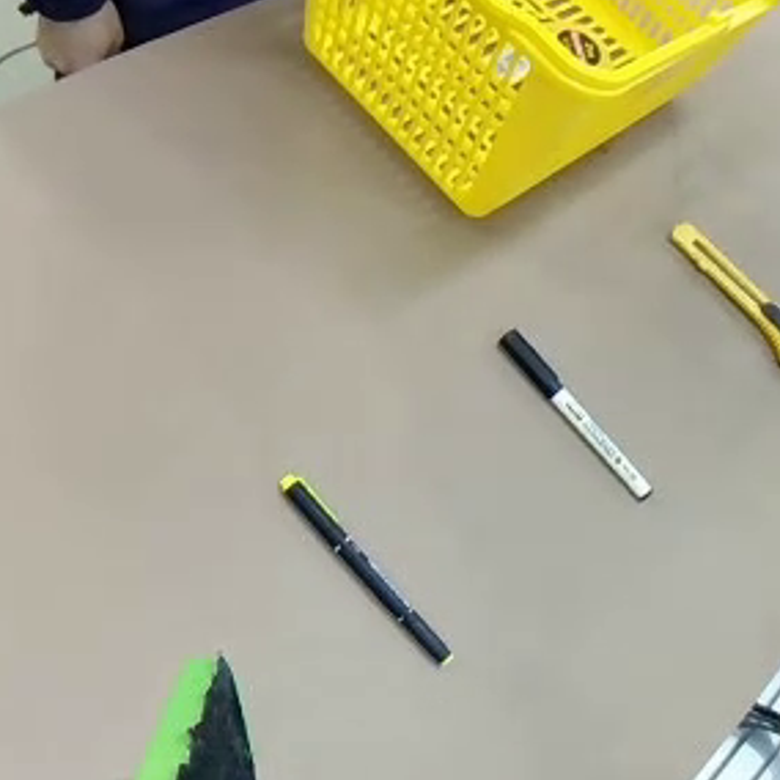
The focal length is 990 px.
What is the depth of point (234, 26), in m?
0.685
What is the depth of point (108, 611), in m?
0.478
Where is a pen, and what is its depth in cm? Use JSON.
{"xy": [517, 347], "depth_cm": 63.1}
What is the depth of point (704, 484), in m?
0.643
